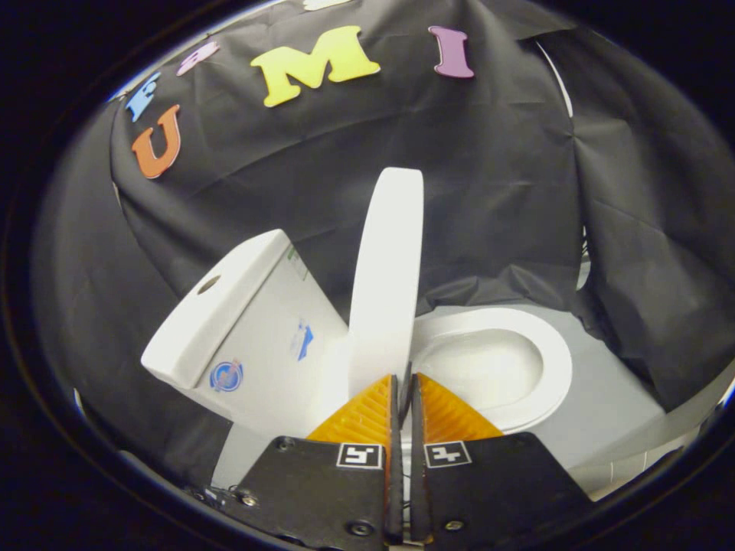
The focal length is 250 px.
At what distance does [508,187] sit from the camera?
2.598 feet

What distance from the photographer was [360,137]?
2.317 feet

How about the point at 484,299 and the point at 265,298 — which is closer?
the point at 265,298

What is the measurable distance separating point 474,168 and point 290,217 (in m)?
0.726

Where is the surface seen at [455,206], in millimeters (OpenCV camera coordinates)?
(336, -315, 890)

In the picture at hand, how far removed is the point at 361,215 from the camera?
0.920 m

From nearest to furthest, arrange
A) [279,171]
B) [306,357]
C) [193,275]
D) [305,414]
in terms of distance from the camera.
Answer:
[305,414]
[306,357]
[279,171]
[193,275]

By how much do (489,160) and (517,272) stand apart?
0.618m

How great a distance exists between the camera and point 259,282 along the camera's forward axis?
0.363 m

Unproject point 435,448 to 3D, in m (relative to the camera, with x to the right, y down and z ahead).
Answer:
(0.019, 0.065, 0.059)

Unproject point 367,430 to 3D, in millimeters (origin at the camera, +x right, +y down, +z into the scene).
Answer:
(-3, 72, 81)

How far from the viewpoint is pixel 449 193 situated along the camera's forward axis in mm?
858

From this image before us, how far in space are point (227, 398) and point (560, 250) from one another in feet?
3.996

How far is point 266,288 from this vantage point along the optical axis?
375 millimetres

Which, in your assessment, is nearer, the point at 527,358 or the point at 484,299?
the point at 527,358

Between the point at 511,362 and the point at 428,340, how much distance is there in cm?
21.1

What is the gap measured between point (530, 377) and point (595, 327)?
0.691 metres

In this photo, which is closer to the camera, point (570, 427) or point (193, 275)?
point (570, 427)

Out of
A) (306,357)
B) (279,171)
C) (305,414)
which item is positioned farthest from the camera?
(279,171)

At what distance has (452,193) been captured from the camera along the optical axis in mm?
858

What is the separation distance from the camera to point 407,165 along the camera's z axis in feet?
2.590

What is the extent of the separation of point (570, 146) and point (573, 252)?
1.804 ft

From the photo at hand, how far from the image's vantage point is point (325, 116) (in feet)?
2.091
